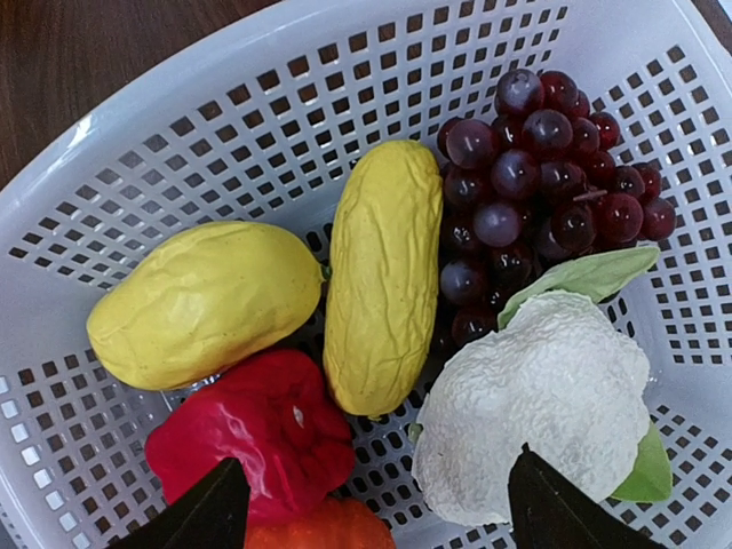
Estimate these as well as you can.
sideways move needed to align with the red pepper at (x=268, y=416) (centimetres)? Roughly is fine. Roughly 4 centimetres left.
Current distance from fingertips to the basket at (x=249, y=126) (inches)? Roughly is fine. The fingertips are 5 inches from the basket at (x=249, y=126).
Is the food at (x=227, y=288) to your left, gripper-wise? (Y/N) Y
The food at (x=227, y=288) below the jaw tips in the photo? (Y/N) N.
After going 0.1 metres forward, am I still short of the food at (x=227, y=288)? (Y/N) N
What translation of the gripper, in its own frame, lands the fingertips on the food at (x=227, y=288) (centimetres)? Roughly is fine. The fingertips will meet the food at (x=227, y=288) after a gripper-frame move of 5 centimetres left, 3 centimetres up and 6 centimetres forward.
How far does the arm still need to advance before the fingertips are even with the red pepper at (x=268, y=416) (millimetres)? Approx. 34 millimetres.
